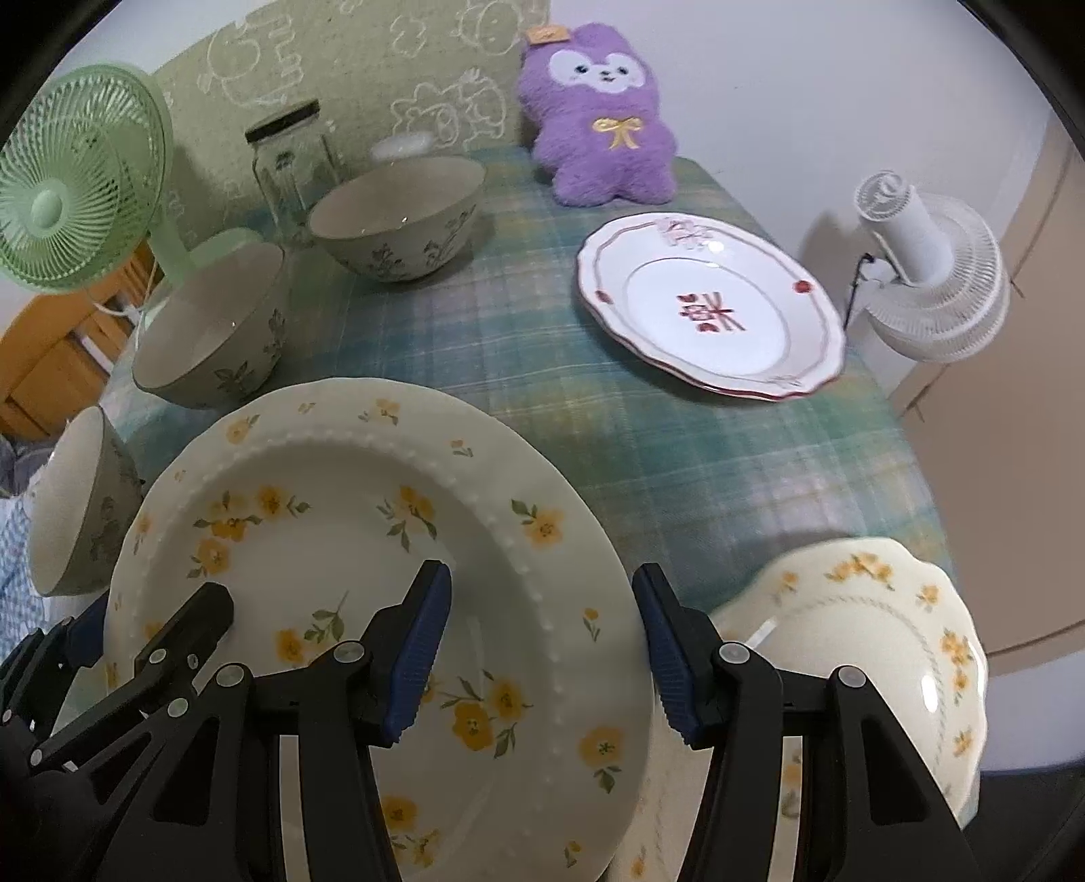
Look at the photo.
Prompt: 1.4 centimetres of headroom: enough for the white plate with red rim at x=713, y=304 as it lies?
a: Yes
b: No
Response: b: No

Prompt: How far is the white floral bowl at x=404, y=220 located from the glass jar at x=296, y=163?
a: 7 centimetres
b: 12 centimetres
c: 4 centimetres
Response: b: 12 centimetres

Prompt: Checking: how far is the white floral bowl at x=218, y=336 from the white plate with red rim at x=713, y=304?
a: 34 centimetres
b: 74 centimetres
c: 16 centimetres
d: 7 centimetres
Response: a: 34 centimetres

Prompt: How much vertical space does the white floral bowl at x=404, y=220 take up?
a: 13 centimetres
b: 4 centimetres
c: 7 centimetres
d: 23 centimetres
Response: c: 7 centimetres

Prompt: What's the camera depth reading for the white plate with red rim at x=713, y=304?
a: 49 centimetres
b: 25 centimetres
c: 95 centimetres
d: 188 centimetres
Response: b: 25 centimetres

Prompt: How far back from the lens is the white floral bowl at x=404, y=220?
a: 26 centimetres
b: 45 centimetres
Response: a: 26 centimetres

